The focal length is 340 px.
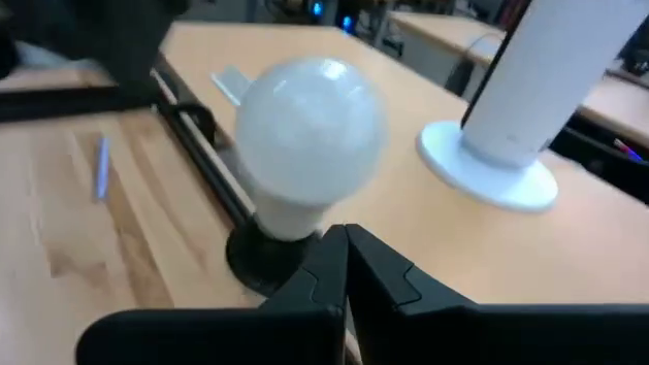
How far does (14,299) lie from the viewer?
312mm

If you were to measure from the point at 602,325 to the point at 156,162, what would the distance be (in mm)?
546

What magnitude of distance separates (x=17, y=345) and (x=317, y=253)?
1.154 feet

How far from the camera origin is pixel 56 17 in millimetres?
154

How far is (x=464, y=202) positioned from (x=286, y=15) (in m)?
3.34

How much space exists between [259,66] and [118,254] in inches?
24.57

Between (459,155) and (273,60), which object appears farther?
(273,60)

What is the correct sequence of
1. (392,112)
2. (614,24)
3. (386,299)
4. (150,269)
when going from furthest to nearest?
1. (392,112)
2. (614,24)
3. (150,269)
4. (386,299)

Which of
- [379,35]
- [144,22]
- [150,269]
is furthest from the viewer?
[379,35]

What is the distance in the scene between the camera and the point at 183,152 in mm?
534

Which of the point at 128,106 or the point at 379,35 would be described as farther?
the point at 379,35

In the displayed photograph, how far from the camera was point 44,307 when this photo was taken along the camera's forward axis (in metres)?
0.31

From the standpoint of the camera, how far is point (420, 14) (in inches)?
67.25

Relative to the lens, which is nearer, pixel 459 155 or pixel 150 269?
pixel 150 269

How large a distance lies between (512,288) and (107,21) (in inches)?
20.68

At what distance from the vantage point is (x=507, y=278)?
478mm

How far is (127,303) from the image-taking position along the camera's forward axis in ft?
1.09

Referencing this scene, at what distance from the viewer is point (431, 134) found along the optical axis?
2.404 ft

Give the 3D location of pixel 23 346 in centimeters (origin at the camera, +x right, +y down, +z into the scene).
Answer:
(-25.8, 14.1, 28.5)

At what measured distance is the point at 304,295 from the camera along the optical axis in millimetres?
63

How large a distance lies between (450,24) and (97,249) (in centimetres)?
178.9

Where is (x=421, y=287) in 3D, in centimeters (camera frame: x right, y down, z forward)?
(1.9, 2.1, 6.7)

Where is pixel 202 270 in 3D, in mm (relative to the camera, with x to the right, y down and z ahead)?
(-138, 100, 381)
